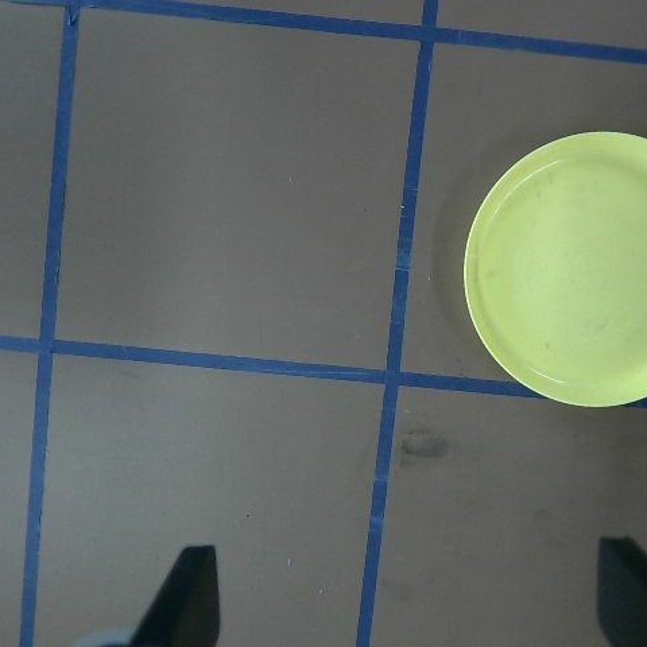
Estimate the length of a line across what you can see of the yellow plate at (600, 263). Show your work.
Actual size ~ 18.5 cm
Opposite edges: (599, 132), (599, 405)
Size in the image = 405 - 132 = 273 px
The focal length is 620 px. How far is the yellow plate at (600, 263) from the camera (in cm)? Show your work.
Depth = focal length * actual size / size in the image = 620 * 18.5 / 273 = 42.0 cm
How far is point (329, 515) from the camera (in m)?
0.45
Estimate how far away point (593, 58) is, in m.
0.43
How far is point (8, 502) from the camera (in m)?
0.45
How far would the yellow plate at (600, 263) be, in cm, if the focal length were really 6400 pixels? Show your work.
Depth = focal length * actual size / size in the image = 6400 * 18.5 / 273 = 433.7 cm
